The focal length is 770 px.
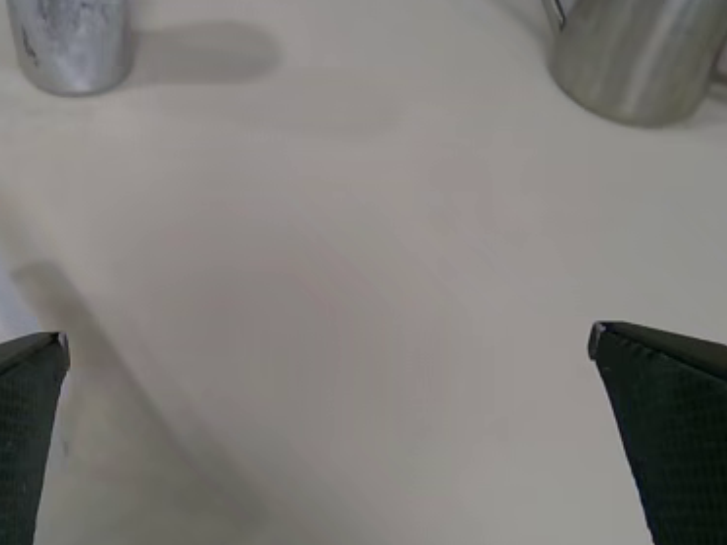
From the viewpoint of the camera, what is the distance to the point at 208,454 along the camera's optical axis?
243 mm

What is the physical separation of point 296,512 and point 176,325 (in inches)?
3.20

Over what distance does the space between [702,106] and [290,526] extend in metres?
0.331

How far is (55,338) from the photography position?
0.100 m

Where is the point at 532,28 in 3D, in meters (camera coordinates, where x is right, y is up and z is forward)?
(0.095, 0.141, 0.459)

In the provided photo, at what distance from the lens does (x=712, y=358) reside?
0.284 ft

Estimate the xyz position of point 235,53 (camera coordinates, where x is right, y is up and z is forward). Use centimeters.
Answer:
(-6.6, 11.1, 38.6)

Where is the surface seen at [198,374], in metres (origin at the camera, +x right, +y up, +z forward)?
(-0.058, -0.035, 0.262)

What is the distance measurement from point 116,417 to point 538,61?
309 mm

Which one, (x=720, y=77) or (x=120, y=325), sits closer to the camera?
(x=120, y=325)

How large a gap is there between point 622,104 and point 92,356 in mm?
293

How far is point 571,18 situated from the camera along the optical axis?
0.413m

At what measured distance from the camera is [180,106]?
0.354 metres

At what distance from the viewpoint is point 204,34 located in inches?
15.45

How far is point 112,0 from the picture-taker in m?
0.320

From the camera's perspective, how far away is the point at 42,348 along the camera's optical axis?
94 mm

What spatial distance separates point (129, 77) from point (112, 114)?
0.027 meters

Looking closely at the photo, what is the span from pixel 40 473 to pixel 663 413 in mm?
73

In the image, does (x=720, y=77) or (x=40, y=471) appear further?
(x=720, y=77)

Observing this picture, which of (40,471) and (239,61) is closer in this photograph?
(40,471)

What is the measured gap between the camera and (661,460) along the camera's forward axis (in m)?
0.092

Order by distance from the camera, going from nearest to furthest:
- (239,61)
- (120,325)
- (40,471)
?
(40,471) < (120,325) < (239,61)

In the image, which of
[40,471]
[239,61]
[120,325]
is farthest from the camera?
[239,61]
